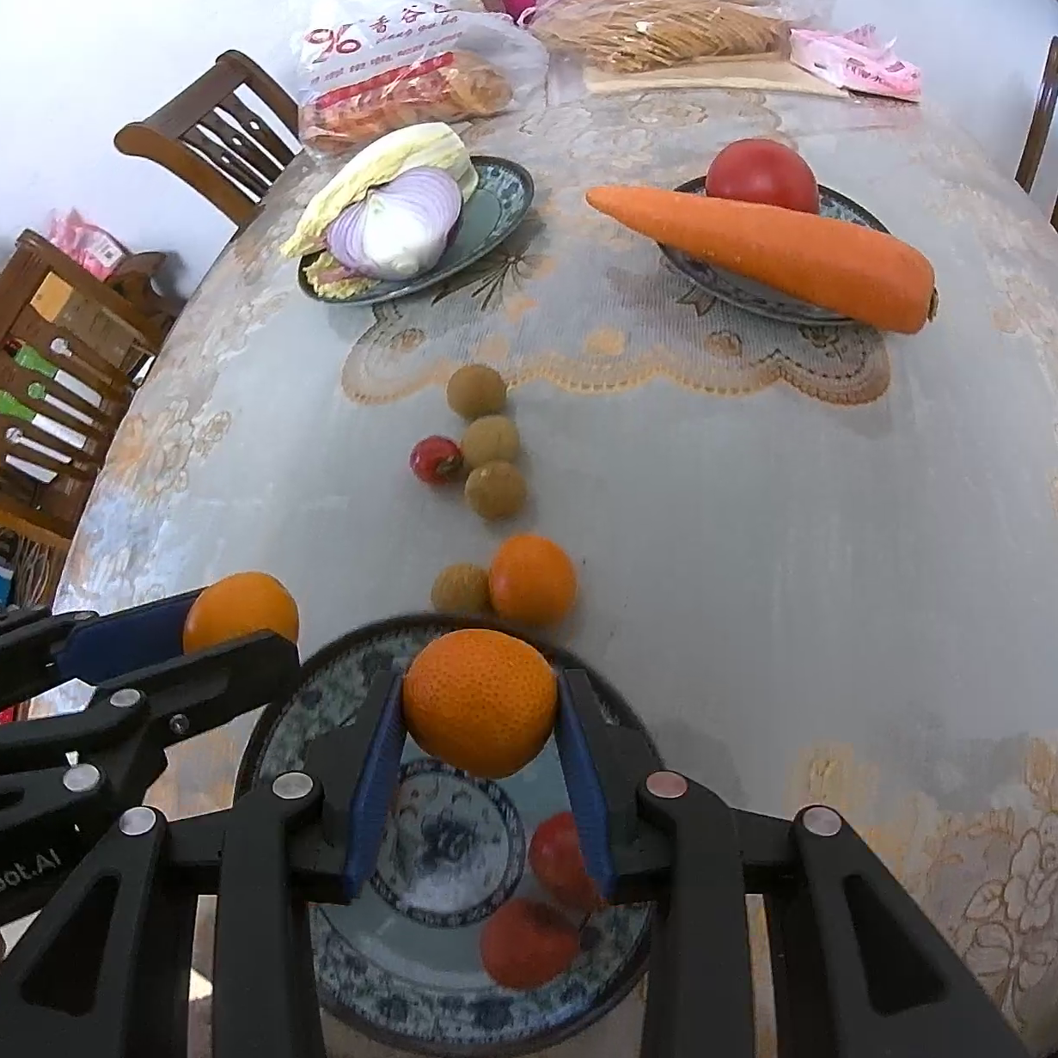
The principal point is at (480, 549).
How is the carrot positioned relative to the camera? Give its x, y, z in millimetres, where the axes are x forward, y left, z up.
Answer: 158, -151, 117
